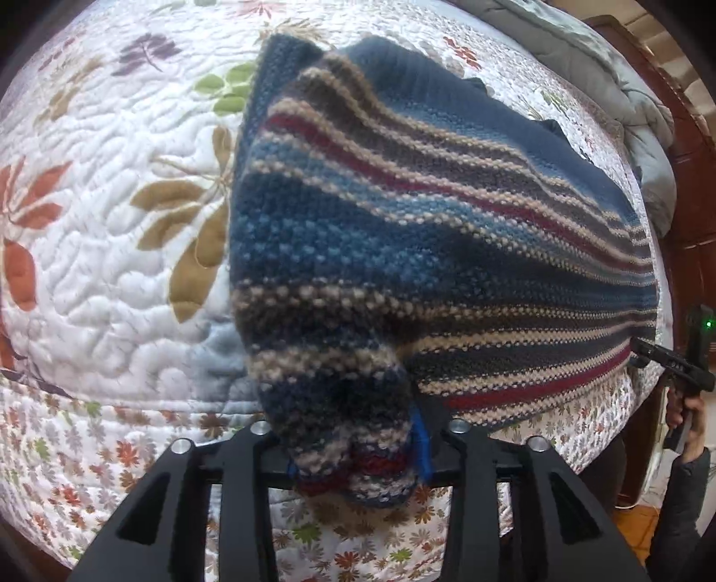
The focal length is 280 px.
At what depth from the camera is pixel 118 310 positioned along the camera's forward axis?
89mm

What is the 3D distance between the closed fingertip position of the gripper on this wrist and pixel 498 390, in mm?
80

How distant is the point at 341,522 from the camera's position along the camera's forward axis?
4.42 inches

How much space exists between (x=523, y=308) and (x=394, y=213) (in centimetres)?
9.4

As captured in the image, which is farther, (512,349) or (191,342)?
(512,349)

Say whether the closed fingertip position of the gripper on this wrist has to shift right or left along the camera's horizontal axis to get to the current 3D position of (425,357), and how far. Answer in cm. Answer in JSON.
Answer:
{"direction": "right", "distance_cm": 3.1}

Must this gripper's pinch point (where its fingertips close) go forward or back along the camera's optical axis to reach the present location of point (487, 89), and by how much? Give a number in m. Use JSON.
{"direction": "forward", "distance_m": 0.086}

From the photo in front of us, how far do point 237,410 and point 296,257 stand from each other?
0.248 ft

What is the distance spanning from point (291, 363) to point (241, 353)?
4.7 centimetres

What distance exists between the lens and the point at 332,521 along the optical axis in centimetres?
11.1

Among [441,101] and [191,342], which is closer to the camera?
[191,342]

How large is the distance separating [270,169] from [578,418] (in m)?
0.315

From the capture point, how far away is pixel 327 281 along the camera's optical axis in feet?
0.253

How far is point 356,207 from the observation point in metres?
0.092

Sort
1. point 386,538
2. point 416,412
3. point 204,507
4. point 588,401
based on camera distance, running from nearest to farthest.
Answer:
1. point 204,507
2. point 416,412
3. point 386,538
4. point 588,401

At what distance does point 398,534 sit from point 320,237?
162mm

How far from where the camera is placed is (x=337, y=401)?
8.0cm

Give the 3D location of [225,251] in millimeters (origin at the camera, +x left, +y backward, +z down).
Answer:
(59, -113, -25)

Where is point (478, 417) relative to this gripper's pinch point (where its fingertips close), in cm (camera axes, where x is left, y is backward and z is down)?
(-6.5, 0.0, 2.5)

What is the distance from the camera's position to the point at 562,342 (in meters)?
0.156

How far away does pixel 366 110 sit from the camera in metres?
0.112

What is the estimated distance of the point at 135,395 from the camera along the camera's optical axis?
90mm

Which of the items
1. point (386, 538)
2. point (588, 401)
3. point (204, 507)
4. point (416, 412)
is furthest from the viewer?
point (588, 401)

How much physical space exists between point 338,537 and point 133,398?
0.406 ft

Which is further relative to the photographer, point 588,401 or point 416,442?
point 588,401

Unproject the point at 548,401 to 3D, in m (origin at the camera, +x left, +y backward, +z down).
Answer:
(-0.133, -0.152, 0.066)

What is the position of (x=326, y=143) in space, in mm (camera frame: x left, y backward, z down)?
(11, -89, -60)
